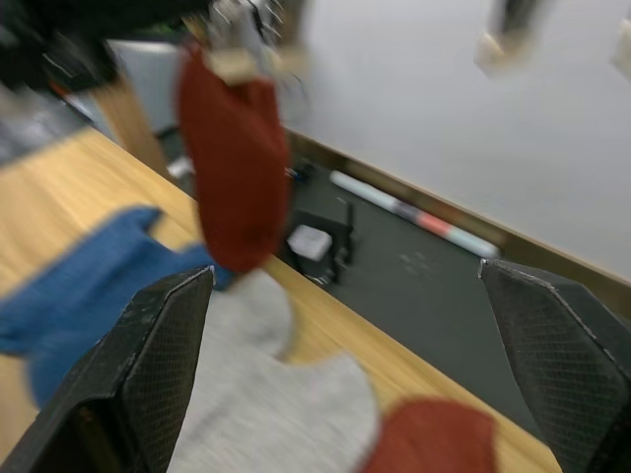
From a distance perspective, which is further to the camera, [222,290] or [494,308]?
[222,290]

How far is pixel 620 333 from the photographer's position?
64 millimetres

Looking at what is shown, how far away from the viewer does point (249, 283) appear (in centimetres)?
32.5

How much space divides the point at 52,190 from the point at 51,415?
19.83 inches

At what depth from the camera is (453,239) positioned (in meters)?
1.157

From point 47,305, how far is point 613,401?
1.259 ft

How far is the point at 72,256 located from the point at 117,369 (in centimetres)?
36.9

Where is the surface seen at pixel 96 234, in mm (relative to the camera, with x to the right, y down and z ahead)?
(-221, 1, 386)

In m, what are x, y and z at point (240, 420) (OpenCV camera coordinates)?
(-0.049, 0.121, 0.248)

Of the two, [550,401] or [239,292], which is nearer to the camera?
[550,401]

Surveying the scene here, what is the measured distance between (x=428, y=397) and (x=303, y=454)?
0.087m

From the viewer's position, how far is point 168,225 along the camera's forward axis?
395 millimetres

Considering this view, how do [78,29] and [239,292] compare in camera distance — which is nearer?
[78,29]

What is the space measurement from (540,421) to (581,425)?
0.041 ft

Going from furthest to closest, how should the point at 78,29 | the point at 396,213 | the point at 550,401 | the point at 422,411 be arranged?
the point at 396,213 → the point at 422,411 → the point at 78,29 → the point at 550,401

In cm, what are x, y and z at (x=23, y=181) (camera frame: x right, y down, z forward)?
(-37.4, -6.6, 48.8)

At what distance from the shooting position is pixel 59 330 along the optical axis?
12.07 inches

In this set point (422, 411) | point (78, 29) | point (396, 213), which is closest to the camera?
point (78, 29)

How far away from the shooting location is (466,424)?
23.2 cm

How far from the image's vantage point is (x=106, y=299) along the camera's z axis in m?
0.327

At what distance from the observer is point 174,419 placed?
0.076m

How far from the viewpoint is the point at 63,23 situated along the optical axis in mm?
145

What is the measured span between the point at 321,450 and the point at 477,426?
0.096 meters
